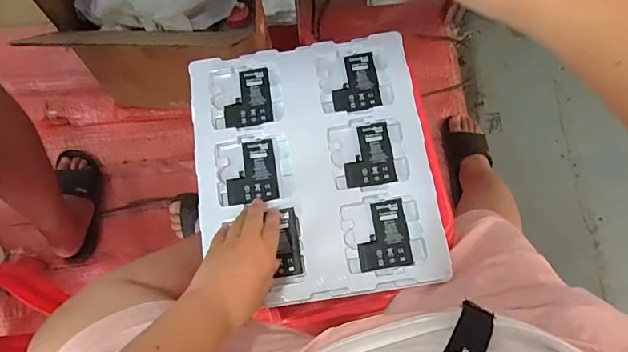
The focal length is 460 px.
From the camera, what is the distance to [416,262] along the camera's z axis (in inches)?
20.65

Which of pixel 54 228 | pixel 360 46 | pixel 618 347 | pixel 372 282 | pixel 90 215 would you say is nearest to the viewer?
pixel 618 347

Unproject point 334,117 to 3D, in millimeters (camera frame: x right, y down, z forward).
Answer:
(26, -74, 578)

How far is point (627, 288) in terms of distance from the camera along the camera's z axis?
38.69 inches

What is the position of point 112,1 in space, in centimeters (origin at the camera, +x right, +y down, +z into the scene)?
(-36.7, -31.9, 83.7)

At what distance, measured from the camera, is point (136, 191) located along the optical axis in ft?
3.54

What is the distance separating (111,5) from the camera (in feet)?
2.76

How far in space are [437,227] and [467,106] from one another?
0.68 m

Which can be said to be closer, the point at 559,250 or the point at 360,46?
the point at 360,46

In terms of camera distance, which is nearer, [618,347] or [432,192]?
[618,347]

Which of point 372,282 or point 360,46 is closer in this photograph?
point 372,282

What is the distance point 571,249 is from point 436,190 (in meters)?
0.67

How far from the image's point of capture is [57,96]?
107.6 centimetres

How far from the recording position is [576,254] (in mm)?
1037

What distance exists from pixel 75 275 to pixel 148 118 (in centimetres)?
38.5

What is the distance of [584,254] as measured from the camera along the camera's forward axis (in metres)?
1.03

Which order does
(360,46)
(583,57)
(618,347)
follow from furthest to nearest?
(360,46) → (618,347) → (583,57)

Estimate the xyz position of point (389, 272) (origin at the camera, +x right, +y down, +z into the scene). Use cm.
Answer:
(8.6, 11.0, 52.5)

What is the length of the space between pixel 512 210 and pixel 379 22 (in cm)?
56.7

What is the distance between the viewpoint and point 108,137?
108.2 cm

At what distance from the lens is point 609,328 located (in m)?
0.41

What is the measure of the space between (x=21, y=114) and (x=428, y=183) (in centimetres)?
66.1

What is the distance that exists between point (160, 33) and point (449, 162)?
2.188 ft
